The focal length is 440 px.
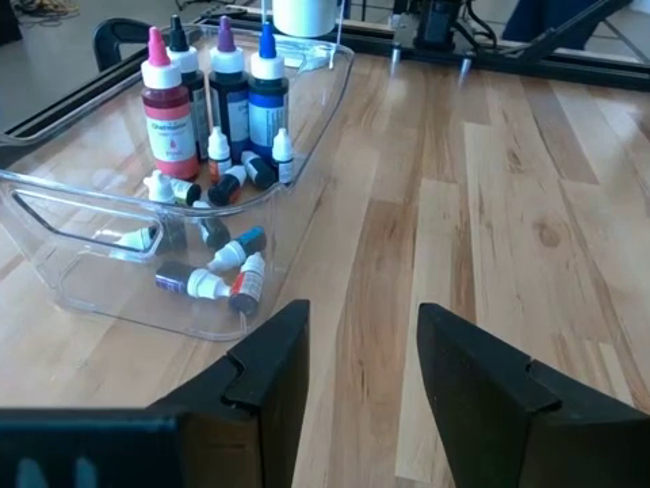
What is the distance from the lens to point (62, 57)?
122.60 inches

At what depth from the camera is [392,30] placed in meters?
0.734

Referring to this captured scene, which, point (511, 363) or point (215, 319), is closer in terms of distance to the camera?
point (511, 363)

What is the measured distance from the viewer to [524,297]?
307 mm

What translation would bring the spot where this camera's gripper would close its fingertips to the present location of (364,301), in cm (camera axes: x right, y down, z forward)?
(1.5, 1.9, 18.7)

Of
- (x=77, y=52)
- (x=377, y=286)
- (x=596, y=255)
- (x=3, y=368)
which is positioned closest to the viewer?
(x=3, y=368)

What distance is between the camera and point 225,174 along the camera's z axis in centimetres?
37.1

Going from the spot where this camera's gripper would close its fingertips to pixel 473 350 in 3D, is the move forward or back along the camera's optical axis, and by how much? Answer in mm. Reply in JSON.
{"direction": "back", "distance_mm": 32}

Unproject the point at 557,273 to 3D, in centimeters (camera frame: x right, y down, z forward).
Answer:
(17.7, 2.2, 32.9)

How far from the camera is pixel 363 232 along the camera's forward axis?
0.352 m

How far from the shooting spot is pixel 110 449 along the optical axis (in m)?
0.035

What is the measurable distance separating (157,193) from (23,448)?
11.96 inches

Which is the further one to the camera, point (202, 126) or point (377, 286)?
point (202, 126)

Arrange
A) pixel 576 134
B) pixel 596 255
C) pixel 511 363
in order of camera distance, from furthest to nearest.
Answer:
pixel 576 134 → pixel 596 255 → pixel 511 363

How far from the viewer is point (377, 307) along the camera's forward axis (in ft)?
0.960

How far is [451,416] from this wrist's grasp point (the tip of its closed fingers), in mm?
31

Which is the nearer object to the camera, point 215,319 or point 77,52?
point 215,319

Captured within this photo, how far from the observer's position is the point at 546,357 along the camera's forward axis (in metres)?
0.269

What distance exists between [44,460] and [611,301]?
1.169 feet

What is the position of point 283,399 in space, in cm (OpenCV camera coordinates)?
(-0.7, 2.5, 7.1)

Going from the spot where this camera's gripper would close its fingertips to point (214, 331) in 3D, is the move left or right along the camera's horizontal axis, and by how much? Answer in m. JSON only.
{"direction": "left", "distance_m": 0.080}

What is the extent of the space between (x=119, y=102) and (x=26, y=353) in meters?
0.349

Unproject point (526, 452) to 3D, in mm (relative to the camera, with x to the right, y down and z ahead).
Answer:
(28, 29, 60)

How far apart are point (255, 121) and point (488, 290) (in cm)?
23.4

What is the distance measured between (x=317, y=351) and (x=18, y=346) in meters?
0.173

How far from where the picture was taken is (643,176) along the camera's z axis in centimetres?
45.0

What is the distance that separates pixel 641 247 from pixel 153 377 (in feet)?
1.259
